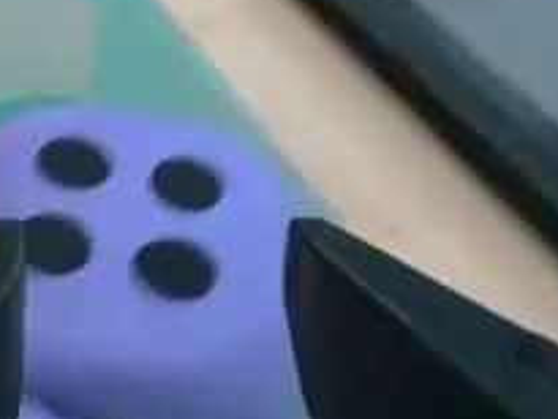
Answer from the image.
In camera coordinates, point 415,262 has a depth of 0.319 metres.
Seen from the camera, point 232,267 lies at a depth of 0.185 metres.
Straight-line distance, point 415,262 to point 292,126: 0.072 metres.
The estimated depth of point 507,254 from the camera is 0.331 metres.
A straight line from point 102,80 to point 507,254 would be 0.160 metres long.
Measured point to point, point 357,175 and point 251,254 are 0.159 metres apart.
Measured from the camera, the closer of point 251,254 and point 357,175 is point 251,254.
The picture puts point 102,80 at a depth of 0.349 metres.
